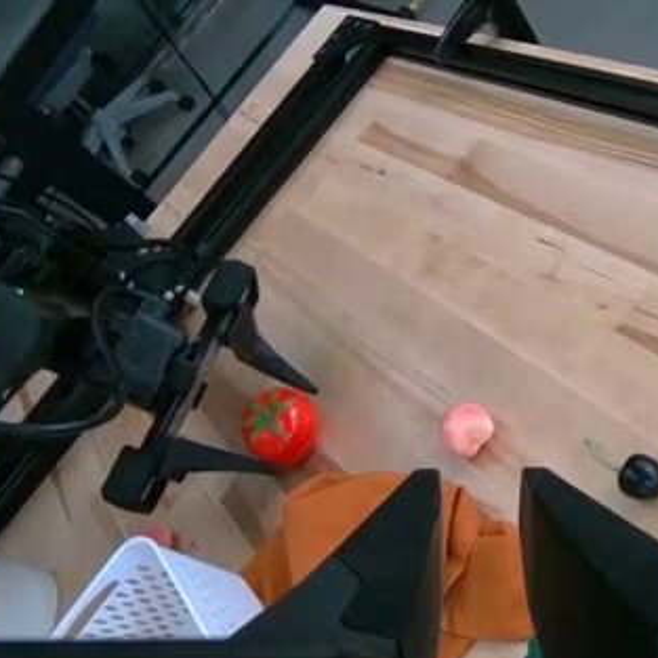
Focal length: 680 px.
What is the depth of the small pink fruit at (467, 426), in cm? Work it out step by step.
Physical size ≈ 3.2 cm
Endpoints: (447, 447), (484, 410)
Size in the image = √((484 − 447)² + (447 − 410)²) = 52 px
Depth = focal length × physical size ÷ size in the image = 680 × 3.2 ÷ 52 = 41.8 cm
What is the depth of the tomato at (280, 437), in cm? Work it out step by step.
Physical size ≈ 5.3 cm
Endpoints: (280, 389), (280, 465)
Size in the image = 465 − 389 = 76 px
Depth = focal length × physical size ÷ size in the image = 680 × 5.3 ÷ 76 = 47.4 cm
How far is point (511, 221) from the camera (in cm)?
49.9
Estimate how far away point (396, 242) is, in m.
0.555
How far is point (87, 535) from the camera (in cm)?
59.5
